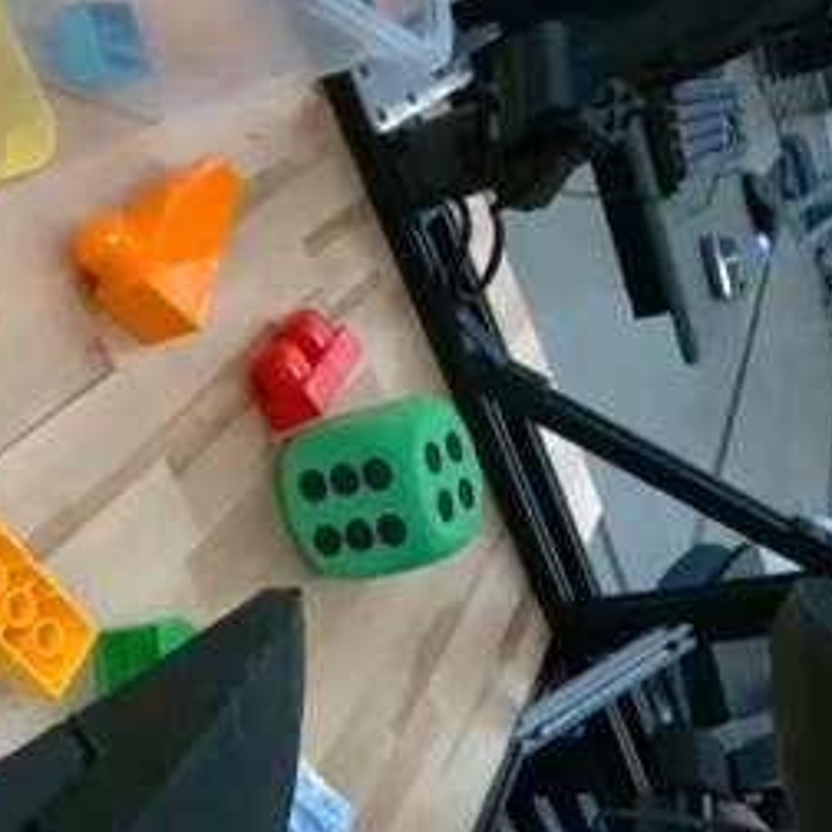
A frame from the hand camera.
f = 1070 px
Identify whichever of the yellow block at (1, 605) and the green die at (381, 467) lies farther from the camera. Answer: Probably the green die.
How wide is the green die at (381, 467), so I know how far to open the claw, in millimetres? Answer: Just about 102 millimetres.
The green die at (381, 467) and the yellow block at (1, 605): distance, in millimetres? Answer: I'd say 204 millimetres.
